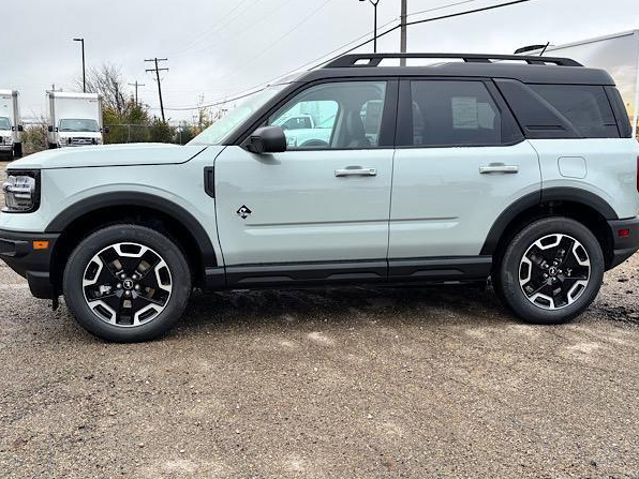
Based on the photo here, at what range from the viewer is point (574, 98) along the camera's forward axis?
4.52 metres

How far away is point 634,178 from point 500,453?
2.74 m

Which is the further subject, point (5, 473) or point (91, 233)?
point (91, 233)

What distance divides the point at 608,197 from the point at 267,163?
2519mm

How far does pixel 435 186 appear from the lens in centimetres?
422

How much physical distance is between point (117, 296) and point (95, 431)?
1257 millimetres

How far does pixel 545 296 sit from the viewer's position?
451 cm

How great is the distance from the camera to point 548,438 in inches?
113

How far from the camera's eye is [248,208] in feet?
13.2

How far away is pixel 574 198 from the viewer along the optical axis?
4407 millimetres

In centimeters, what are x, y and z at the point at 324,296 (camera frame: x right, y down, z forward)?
(4, 49, 524)

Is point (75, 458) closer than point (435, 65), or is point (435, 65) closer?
point (75, 458)

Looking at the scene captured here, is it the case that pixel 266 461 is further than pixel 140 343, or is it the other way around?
pixel 140 343

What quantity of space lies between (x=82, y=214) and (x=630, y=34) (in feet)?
32.8

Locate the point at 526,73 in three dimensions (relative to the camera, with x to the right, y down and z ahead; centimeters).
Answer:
(154, -124, 450)

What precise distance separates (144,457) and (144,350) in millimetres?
1332

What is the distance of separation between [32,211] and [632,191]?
4.23 meters

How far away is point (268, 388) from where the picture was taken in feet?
11.1

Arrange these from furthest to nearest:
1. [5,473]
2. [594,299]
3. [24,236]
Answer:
[594,299], [24,236], [5,473]

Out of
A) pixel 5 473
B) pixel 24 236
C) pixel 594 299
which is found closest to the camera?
pixel 5 473

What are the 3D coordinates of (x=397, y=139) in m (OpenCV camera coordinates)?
(0.55, -0.70, 4.24)

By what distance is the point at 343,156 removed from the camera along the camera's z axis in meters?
4.12

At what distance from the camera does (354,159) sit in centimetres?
412
